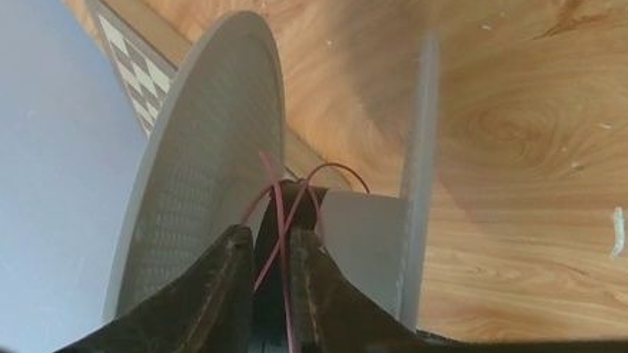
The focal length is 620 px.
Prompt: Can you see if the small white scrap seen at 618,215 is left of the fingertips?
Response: No.

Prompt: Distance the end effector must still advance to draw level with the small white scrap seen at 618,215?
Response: About 54 millimeters.

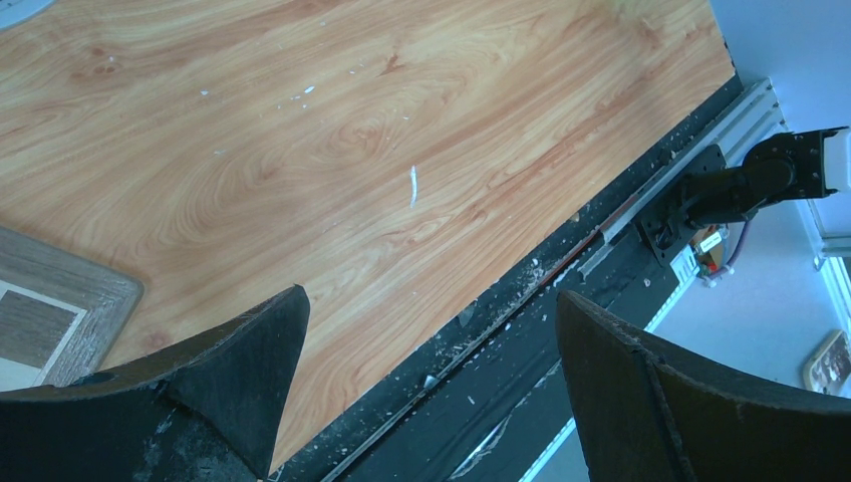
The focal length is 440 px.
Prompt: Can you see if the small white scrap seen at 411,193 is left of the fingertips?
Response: Yes.

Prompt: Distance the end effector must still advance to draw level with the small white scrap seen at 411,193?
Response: About 174 millimeters.

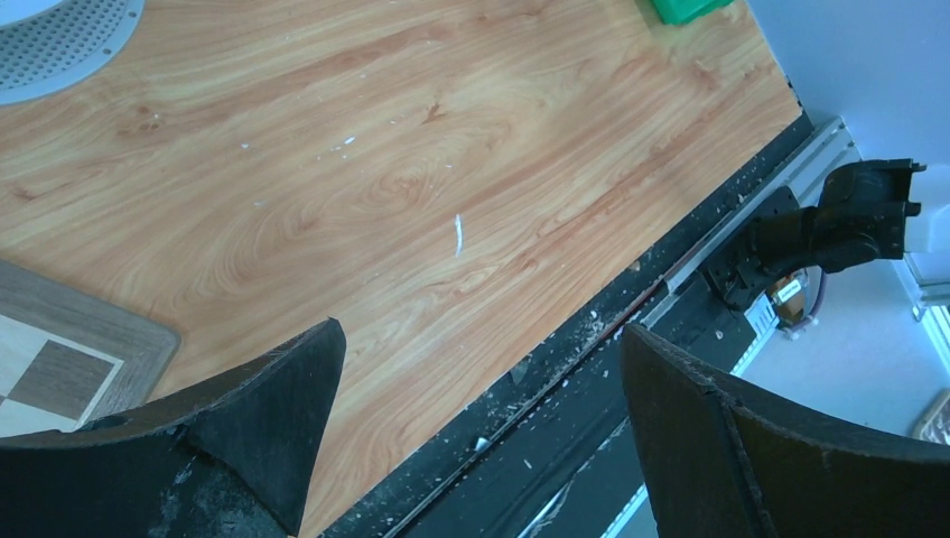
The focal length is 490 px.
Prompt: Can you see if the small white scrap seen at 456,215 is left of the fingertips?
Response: Yes.

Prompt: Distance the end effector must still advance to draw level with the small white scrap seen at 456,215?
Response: About 195 millimeters.

